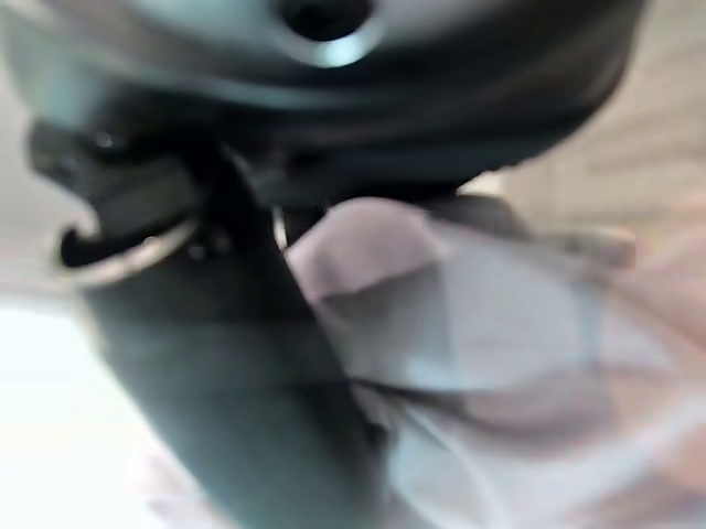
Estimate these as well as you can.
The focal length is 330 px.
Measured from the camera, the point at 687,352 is 8.8cm away.
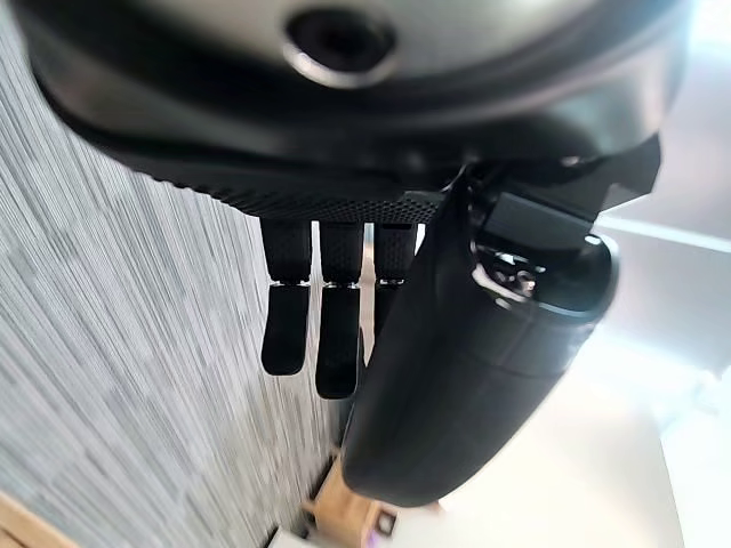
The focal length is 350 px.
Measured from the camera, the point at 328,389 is 13.6cm away.
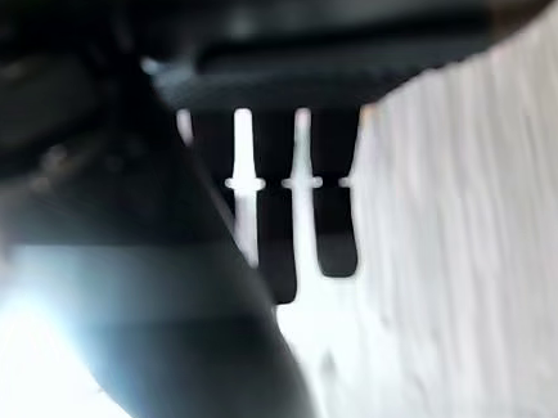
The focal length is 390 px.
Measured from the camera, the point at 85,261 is 6.4cm away.
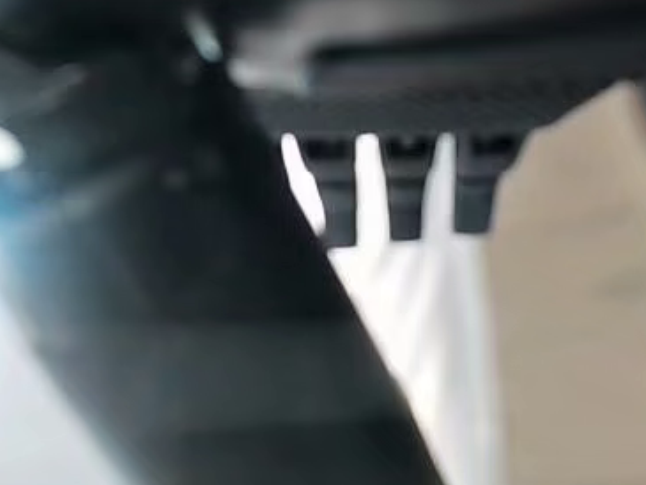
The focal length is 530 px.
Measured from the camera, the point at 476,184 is 17.6cm away.
